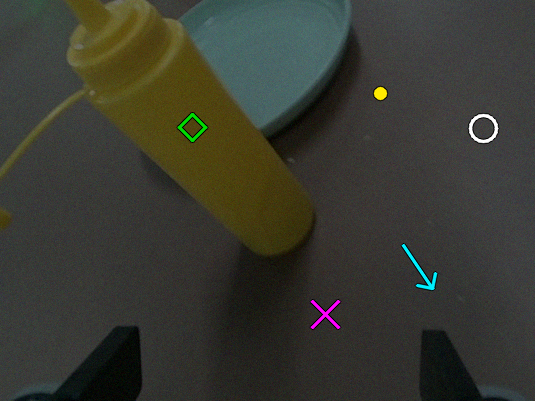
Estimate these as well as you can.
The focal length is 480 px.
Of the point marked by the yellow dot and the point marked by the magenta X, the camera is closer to the point marked by the magenta X.
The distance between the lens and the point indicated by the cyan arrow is 8.7 in.
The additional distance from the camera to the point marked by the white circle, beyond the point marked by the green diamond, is 2.3 in.
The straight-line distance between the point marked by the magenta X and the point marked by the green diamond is 4.5 in.
